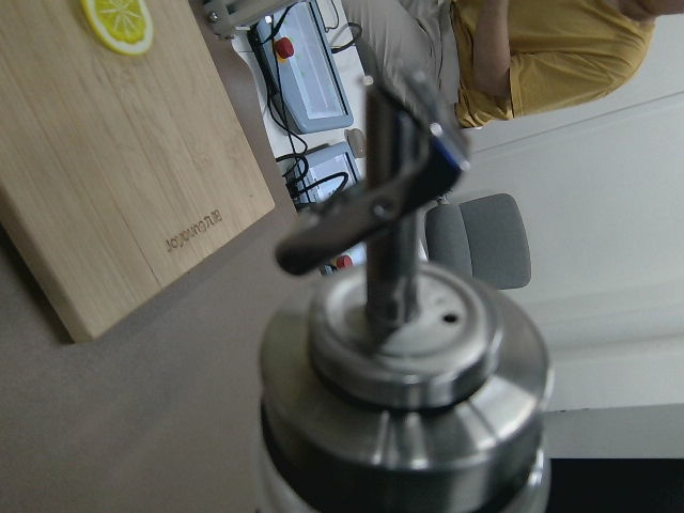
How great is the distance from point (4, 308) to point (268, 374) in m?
0.190

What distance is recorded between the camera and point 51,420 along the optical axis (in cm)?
27.7

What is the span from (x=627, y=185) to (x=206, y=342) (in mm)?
2243

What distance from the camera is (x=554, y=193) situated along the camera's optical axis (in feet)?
7.444

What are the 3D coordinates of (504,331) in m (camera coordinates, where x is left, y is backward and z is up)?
(-0.054, -0.164, -0.026)

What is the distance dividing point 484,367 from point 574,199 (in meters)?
2.344

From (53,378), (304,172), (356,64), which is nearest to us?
(53,378)

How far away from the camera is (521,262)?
82.96 inches

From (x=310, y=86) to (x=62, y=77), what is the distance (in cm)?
54.7

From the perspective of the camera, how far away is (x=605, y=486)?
58.5 cm

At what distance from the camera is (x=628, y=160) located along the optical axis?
2.109 metres

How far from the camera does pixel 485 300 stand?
16.8 cm

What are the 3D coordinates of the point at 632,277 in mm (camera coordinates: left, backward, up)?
(-1331, -2275, -103)

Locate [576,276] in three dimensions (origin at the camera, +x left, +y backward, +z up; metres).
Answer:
(-1.120, -2.372, -0.102)

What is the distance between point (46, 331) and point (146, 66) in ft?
0.685

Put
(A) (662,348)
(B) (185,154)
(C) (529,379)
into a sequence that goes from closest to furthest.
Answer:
1. (C) (529,379)
2. (B) (185,154)
3. (A) (662,348)

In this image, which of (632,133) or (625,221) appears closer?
(632,133)

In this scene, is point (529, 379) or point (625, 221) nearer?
point (529, 379)

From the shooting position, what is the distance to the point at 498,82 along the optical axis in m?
1.295

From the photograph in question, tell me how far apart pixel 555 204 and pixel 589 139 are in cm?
32.0

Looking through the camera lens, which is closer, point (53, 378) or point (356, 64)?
point (53, 378)

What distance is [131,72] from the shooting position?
1.179ft

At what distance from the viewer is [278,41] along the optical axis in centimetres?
72.4
